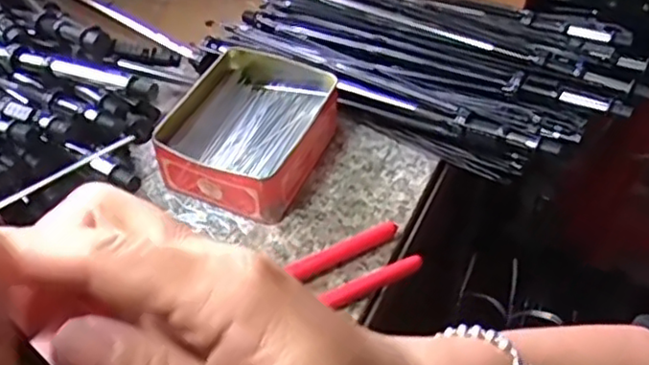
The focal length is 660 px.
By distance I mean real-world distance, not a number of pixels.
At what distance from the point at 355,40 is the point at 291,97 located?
0.083 metres

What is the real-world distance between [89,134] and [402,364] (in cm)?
29.9

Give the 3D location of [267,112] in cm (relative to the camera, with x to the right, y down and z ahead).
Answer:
(-4.4, -5.4, 51.1)

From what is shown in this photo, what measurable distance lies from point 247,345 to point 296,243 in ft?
0.953

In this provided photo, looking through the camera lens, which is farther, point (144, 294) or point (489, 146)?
point (489, 146)

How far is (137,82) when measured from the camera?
0.421 metres

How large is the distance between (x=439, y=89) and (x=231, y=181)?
0.184 meters

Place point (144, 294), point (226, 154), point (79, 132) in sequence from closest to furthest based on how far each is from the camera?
point (144, 294)
point (79, 132)
point (226, 154)

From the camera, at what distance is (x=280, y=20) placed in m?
0.611

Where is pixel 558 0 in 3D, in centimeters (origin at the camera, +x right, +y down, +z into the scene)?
(21.8, -17.0, 61.9)

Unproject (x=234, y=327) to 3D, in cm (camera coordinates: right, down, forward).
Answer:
(-2.3, 3.6, 16.6)

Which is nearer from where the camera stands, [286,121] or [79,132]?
[79,132]

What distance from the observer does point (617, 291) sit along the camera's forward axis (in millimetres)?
1244

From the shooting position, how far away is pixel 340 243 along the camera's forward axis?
1.464ft

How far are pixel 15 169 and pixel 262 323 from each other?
32.0 centimetres

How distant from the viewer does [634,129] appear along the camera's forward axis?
3.946ft

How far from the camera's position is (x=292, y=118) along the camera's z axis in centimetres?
51.1

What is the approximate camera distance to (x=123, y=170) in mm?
407

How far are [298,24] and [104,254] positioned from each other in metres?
0.463

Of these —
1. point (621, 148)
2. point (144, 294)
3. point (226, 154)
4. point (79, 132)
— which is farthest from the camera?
point (621, 148)

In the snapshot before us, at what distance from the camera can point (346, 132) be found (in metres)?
0.529

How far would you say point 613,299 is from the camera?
4.089 feet
